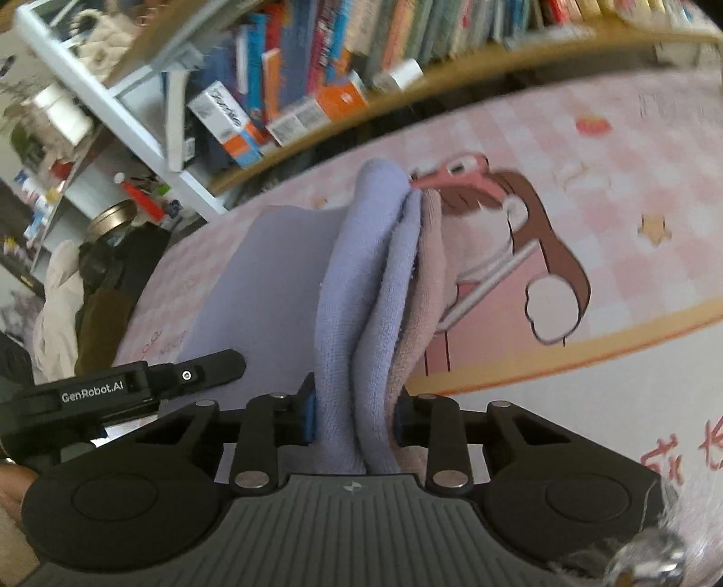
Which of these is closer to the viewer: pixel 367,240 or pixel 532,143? pixel 367,240
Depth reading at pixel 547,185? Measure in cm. 21.5 cm
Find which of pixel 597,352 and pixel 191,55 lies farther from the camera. pixel 191,55
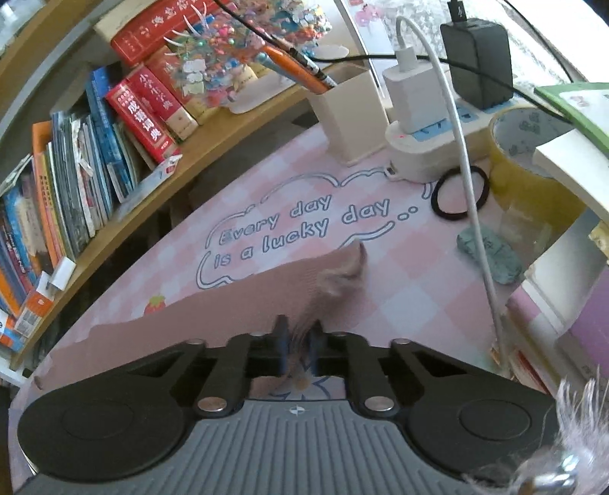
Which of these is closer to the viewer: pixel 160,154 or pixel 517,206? pixel 517,206
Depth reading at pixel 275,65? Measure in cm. 16.4 cm
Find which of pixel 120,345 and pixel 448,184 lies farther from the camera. pixel 120,345
